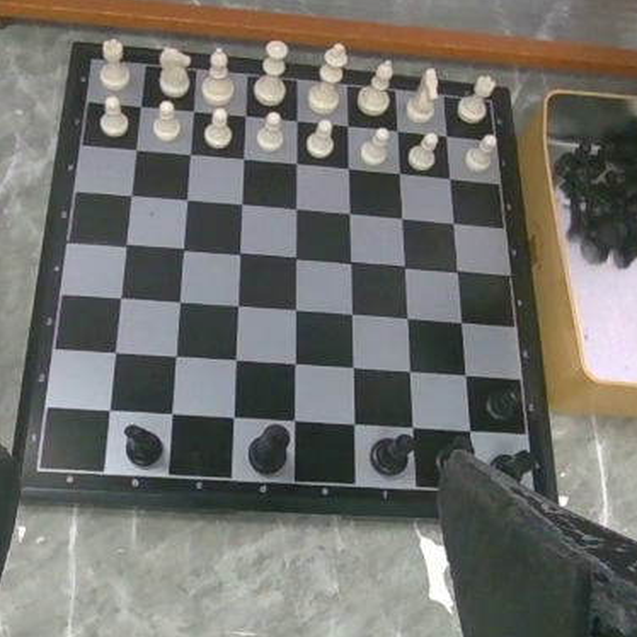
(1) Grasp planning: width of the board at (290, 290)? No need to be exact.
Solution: 278 mm
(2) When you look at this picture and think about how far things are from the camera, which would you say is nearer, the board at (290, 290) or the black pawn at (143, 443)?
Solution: The black pawn
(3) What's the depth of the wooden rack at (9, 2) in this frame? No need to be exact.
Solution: 450 mm
